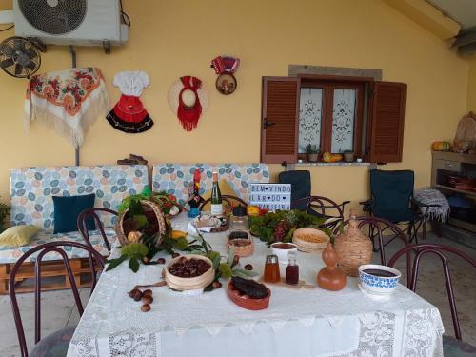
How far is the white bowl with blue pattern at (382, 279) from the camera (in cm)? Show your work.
Opposite edges: (358, 276), (400, 276)
Actual span: about 14.4 cm
Span in the image = 400 - 358 = 42 px
Focal length: about 380 px
Distance from the camera = focal length * actual span / span in the image = 380 * 14.4 / 42 = 130.3 cm
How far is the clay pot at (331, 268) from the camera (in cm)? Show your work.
Opposite edges: (332, 244), (322, 289)
Actual span: about 16.8 cm
Span in the image = sqrt((332 - 322)^2 + (289 - 244)^2) = 46 px
Distance from the camera = focal length * actual span / span in the image = 380 * 16.8 / 46 = 138.8 cm
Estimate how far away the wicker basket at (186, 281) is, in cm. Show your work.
Opposite edges: (164, 274), (215, 274)
Actual span: about 18.5 cm
Span in the image = 215 - 164 = 51 px
Distance from the camera = focal length * actual span / span in the image = 380 * 18.5 / 51 = 137.8 cm
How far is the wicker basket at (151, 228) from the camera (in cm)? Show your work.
Opposite edges: (114, 226), (166, 226)
Actual span: about 24.7 cm
Span in the image = 166 - 114 = 52 px
Distance from the camera = focal length * actual span / span in the image = 380 * 24.7 / 52 = 180.5 cm
